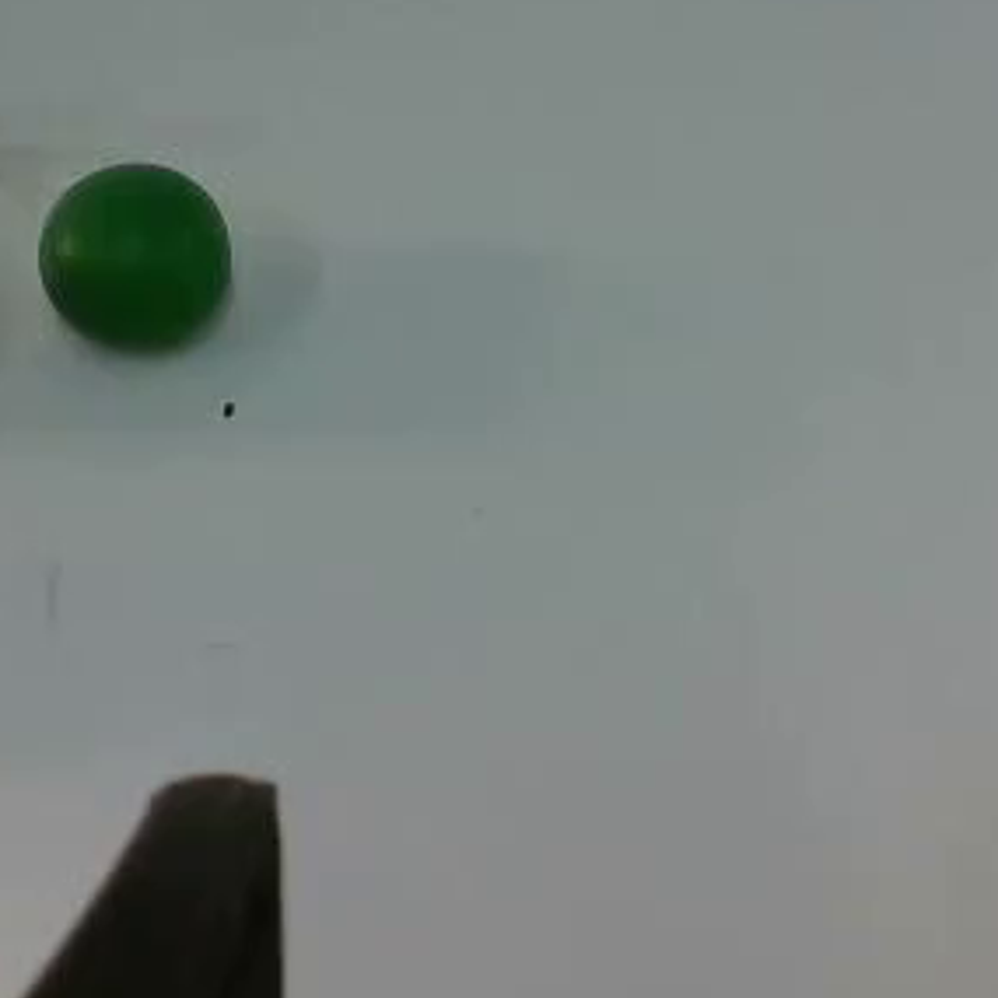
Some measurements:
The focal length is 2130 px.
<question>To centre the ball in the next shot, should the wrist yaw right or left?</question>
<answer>Left.</answer>
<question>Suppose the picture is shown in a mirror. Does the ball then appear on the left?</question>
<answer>No.</answer>
